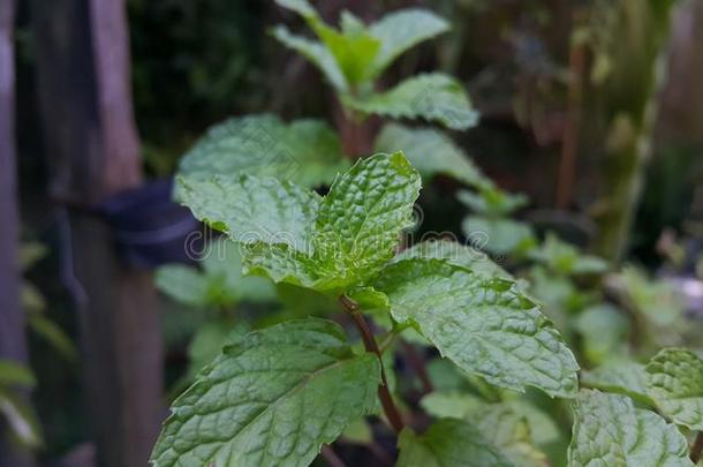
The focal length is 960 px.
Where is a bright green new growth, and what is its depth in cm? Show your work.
Pixel: (312, 221)
Edge pixels: (197, 217), (409, 219)
Apparent size = sqrt((409 - 197)^2 + (219 - 217)^2) = 212 px
Actual size: about 4.6 cm
Depth = focal length * actual size / apparent size = 960 * 4.6 / 212 = 20.8 cm
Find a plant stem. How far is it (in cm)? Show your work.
Pixel: (373, 349)
Edge pixels: (346, 295), (400, 430)
Apparent size = sqrt((400 - 346)^2 + (430 - 295)^2) = 145 px
Actual size: about 3.1 cm
Depth = focal length * actual size / apparent size = 960 * 3.1 / 145 = 20.5 cm
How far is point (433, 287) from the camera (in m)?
0.20
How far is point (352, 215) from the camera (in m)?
0.21
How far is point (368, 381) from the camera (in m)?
0.20
